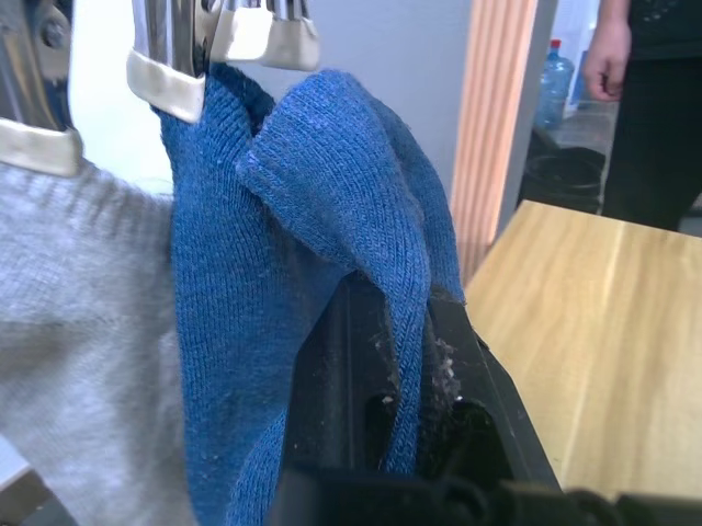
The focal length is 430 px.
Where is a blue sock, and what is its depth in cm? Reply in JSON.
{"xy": [219, 285], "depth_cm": 9.1}
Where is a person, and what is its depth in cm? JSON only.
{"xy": [625, 67], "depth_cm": 73.9}
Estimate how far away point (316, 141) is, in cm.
7.5
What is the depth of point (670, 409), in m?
0.244
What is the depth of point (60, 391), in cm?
10.6
